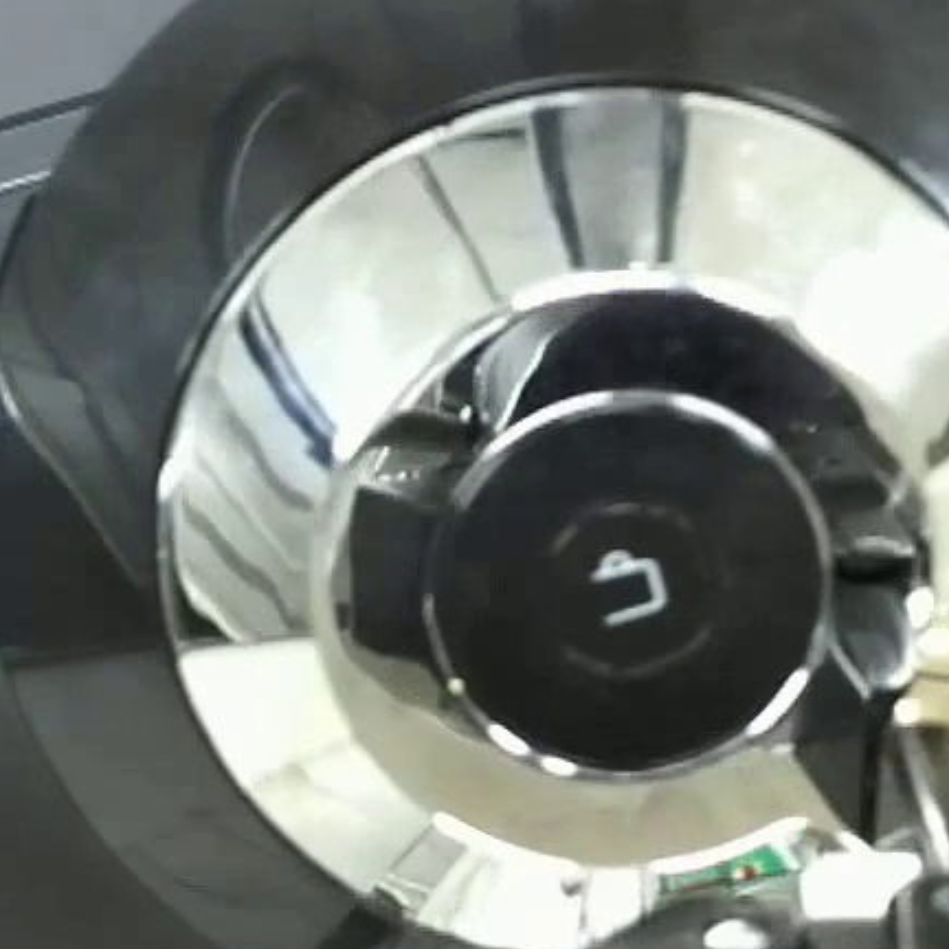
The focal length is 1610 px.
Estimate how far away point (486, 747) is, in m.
0.173
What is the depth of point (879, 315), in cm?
16.1
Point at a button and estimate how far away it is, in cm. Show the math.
Location: (631, 565)
Endpoints: (431, 582), (827, 582)
Span in pixels = 827 - 431 = 396 px
True span ≈ 4.0 cm
Depth = focal length × true span / span in pixels = 1610 × 4.0 / 396 = 16.3 cm
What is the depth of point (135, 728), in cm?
17.8
